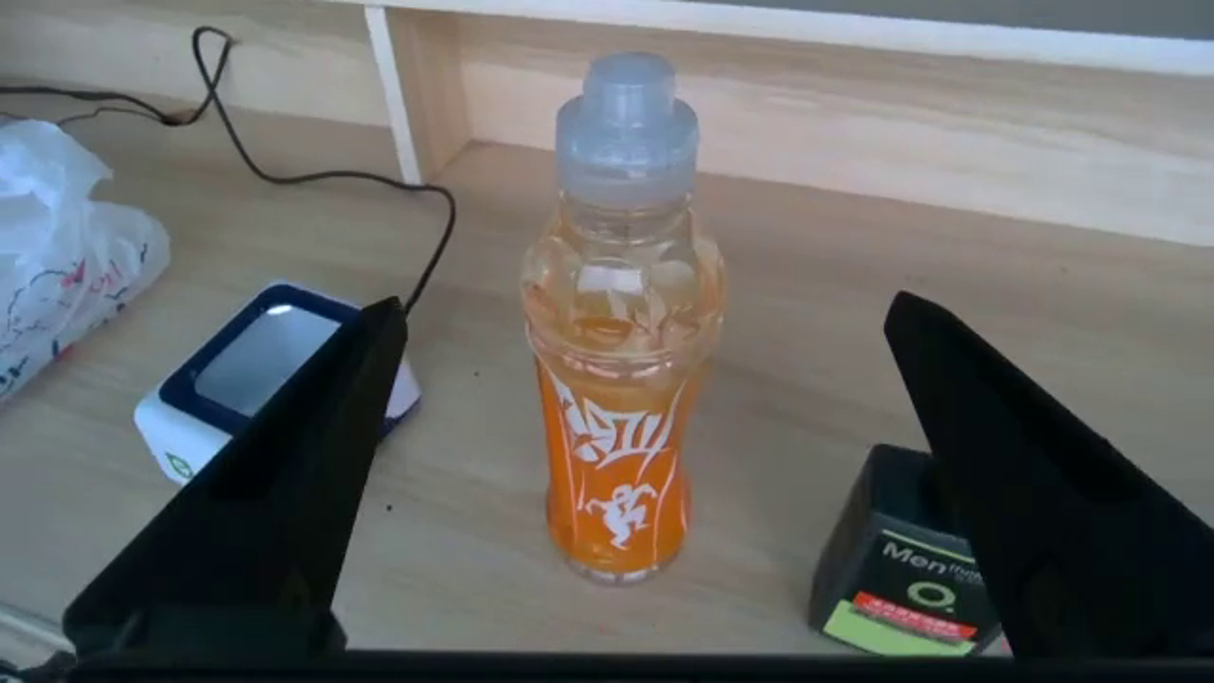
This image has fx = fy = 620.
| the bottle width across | 6.3 centimetres. |
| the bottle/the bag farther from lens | The bag. |
